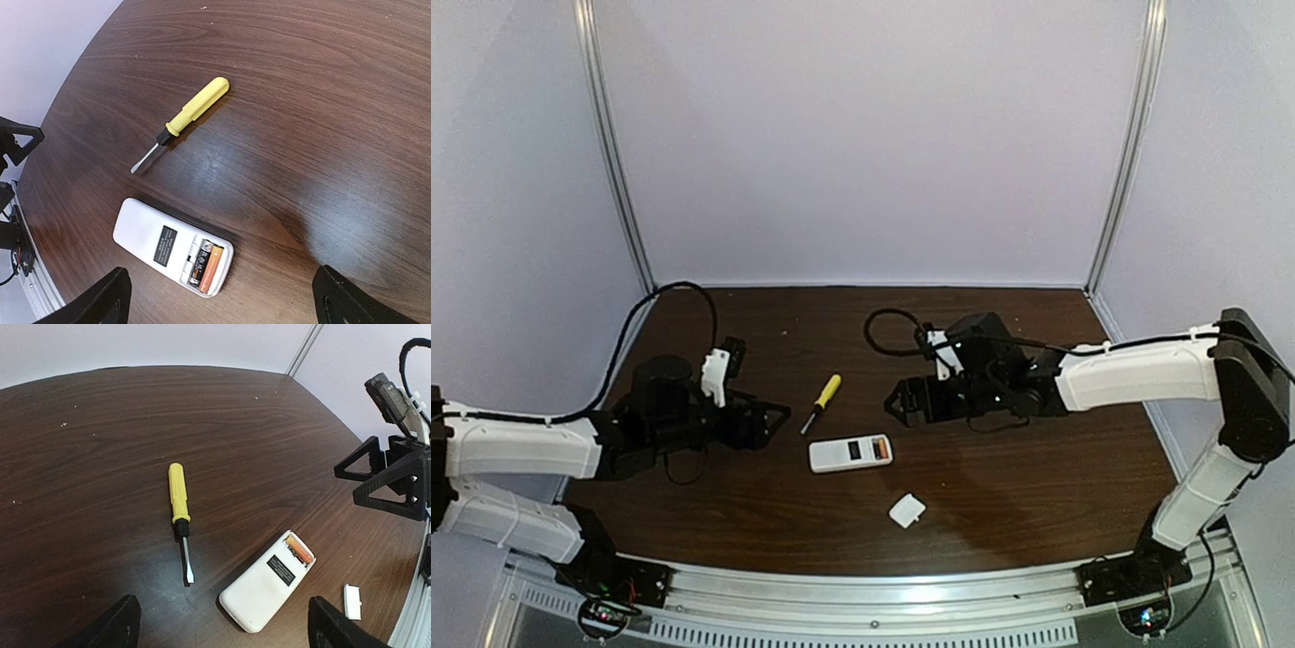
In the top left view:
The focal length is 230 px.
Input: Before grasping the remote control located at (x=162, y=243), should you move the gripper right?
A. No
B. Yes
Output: A.
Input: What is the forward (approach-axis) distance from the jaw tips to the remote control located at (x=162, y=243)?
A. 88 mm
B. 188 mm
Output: A.
